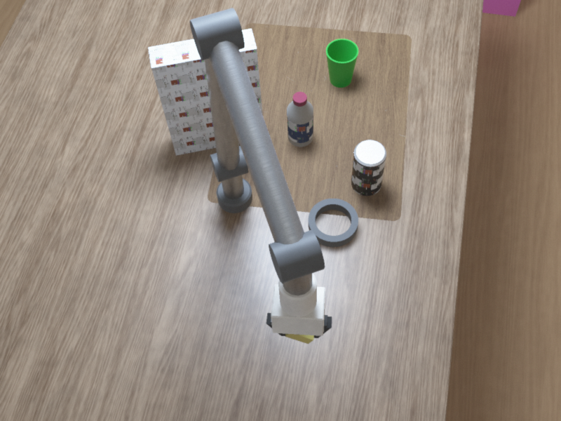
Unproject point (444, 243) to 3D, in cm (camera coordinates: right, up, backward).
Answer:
(34.1, -6.9, -146.1)

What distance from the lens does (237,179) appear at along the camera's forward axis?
56.49 inches

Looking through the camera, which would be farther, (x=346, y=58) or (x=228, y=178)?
(x=346, y=58)

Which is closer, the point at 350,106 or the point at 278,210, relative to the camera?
the point at 278,210

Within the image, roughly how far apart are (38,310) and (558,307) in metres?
1.515

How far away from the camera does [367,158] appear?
1428 mm

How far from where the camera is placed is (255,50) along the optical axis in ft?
4.481

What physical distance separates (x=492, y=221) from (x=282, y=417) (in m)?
1.265

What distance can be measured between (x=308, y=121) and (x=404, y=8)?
501 mm

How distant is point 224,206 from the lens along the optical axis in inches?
59.05

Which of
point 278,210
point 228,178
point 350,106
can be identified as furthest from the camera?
point 350,106

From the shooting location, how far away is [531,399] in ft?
6.563

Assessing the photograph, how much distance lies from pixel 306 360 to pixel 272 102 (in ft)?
2.074

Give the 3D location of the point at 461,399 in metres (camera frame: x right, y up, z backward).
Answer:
(0.514, -0.538, -2.008)

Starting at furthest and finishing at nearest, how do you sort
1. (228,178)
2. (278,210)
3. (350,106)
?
1. (350,106)
2. (228,178)
3. (278,210)

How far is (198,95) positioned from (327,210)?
0.364 meters

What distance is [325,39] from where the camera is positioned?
5.781 ft

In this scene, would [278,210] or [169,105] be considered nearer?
[278,210]

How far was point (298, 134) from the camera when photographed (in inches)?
61.33

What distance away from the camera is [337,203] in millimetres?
1490

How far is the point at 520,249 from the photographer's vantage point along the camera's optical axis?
2.242 m

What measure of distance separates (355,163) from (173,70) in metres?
0.409

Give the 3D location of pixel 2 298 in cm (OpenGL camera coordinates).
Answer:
(-56.5, -17.9, -143.3)
